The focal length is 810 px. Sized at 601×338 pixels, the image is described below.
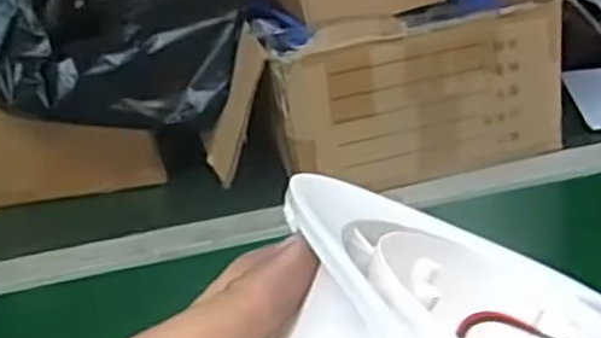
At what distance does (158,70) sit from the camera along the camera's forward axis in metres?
0.810

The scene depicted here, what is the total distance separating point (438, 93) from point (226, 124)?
21.5 centimetres

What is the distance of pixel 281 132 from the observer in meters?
0.796

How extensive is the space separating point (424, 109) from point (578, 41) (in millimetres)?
337

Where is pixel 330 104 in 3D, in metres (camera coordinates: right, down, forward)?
(0.029, -0.062, 0.773)

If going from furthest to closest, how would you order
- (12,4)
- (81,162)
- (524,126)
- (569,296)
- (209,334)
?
(81,162) → (524,126) → (12,4) → (569,296) → (209,334)

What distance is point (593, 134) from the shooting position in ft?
2.809

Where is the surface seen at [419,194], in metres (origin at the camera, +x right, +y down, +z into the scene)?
(0.120, 0.026, 0.814)

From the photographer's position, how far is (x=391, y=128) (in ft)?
2.606

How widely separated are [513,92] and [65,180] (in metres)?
0.504

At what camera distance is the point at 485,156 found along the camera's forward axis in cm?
82.9

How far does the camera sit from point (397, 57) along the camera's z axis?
762 mm

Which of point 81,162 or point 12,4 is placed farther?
point 81,162

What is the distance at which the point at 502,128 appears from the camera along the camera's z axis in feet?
2.694

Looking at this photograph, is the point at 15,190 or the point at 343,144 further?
the point at 15,190

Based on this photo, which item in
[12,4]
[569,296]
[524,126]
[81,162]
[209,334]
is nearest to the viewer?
[209,334]

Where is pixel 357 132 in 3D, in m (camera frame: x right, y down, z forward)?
(0.056, -0.036, 0.789)

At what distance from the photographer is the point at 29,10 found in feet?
2.485

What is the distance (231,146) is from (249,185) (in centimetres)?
17.7

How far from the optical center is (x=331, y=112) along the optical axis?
77.7 centimetres

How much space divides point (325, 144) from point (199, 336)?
62.9 centimetres

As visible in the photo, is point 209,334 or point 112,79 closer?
point 209,334

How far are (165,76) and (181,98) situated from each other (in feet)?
0.090
